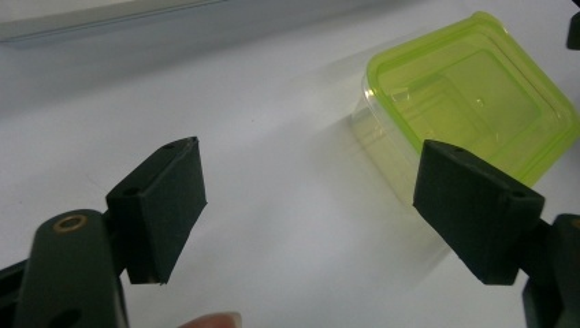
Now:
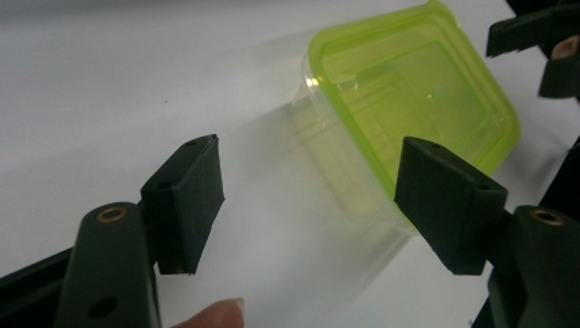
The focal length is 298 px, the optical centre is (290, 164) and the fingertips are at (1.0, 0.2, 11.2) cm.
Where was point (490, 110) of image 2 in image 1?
[546, 107]
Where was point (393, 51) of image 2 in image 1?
[443, 62]
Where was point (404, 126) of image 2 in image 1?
[456, 129]
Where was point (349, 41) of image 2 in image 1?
[403, 58]
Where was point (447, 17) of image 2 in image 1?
[494, 25]
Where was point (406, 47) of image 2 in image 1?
[455, 57]
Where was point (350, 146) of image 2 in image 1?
[407, 147]
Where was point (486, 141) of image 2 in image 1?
[543, 138]
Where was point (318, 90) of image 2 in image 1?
[375, 102]
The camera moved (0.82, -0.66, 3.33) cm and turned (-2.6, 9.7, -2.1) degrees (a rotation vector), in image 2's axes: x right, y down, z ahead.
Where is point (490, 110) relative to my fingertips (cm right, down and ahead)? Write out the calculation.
Same point in image 1: (546, 107)
Lens distortion: small
Without the rotation = (546, 107) rotated by (2.6, -9.7, 2.1) degrees = (472, 108)
Parallax in x = 472 − 490 = -18 px
Pixels from centre = 472 − 290 = 182 px
Depth = (focal length × move right − pixels from centre × move ahead) ÷ parallax = (298 × 0.82 − 182 × 3.33) ÷ (-18) = (244.36 − 606.06) ÷ (-18) = -361.7 ÷ (-18) = 20.1 cm
Right of the camera ≈ 13.7 cm
Down from the camera ≈ -3.7 cm
From the fingertips = (right, down, depth) − fingertips = (13.7, -3.7, 20.1) − (1.0, 0.2, 11.2) = (12.7, -3.9, 8.9) cm
Would closing now pinch that exact spot? no
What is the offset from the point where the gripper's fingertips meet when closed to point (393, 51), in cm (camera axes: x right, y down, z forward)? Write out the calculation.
Same point in image 1: (443, 62)
Lens distortion: small
Without the rotation = (443, 62) rotated by (2.6, -9.7, 2.1) degrees = (389, 59)
Parallax in y = 59 − 51 = 8 px, too small to triangulate
Estimated depth ≈ 18.5 cm
Right of the camera = (x − centre x) × depth ÷ focal length = (393 − 290) × 18.5 ÷ 298 = 6.4 cm
Down from the camera = (y − centre y) × depth ÷ focal length = (51 − 164) × 18.5 ÷ 298 = -7.0 cm
From the fingertips = (right, down, depth) − fingertips = (6.4, -7.0, 18.5) − (1.0, 0.2, 11.2) = (5.4, -7.2, 7.3) cm
Would closing now pinch that exact spot? no
